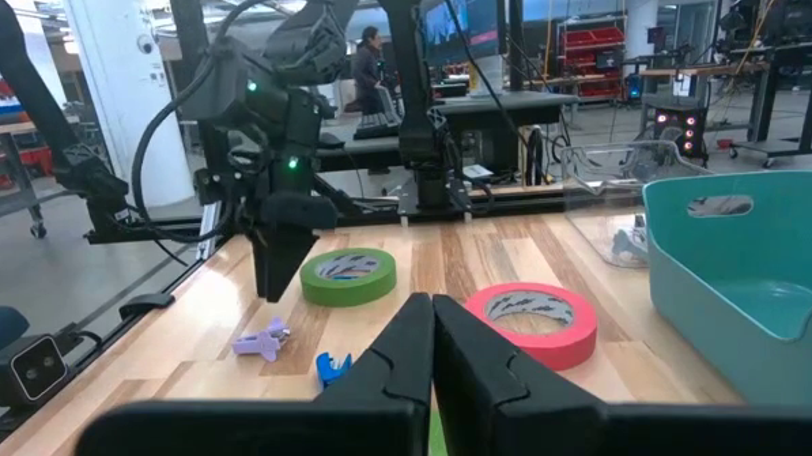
Q1. Suppose you drive the end effector forward by 15 centimeters. Would you still come up short of the pink tape roll at pixel column 562, row 349?
A1. yes

Q2. Would you say the pink tape roll at pixel column 562, row 349 is left or right of the gripper?
A2. right

Q3. What's the approach distance from the fingertips to the green tape roll at pixel column 348, row 277 (cm)?
A3. 38

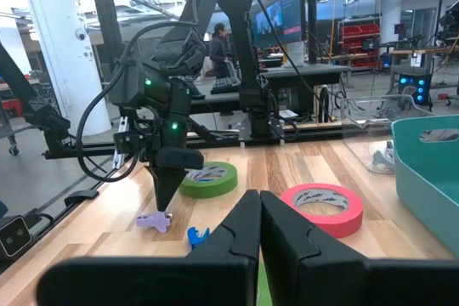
Q4. Suppose you drive the end effector forward by 33 centimeters. Would you still come up short of the pink tape roll at pixel column 341, row 224?
A4. no

Q5. Would you say the green tape roll at pixel column 209, row 182 is left or right of the gripper?
A5. left

Q6. What's the approach distance from the fingertips to the green tape roll at pixel column 209, row 182 (cm)?
A6. 37

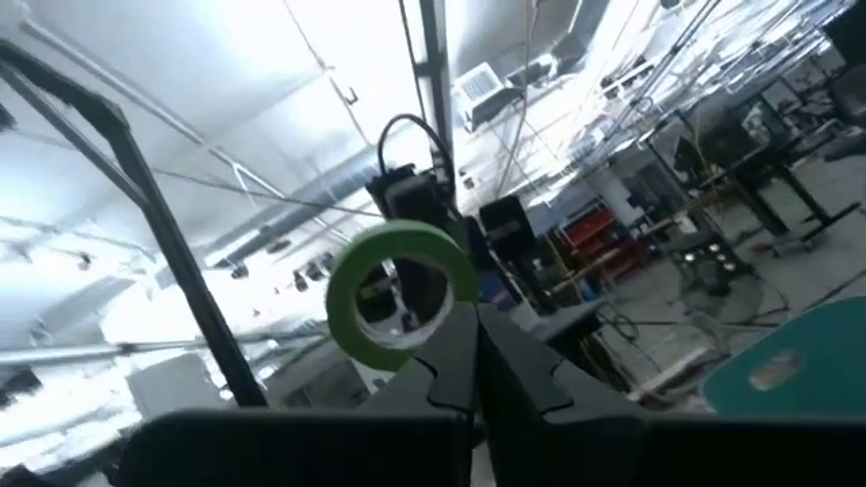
Q7. Suppose you drive the end effector forward by 50 centimeters. Would you still come up short of the green tape roll at pixel column 407, row 238?
A7. no

Q8. Would you say the green tape roll at pixel column 407, row 238 is left or right of the gripper?
A8. left

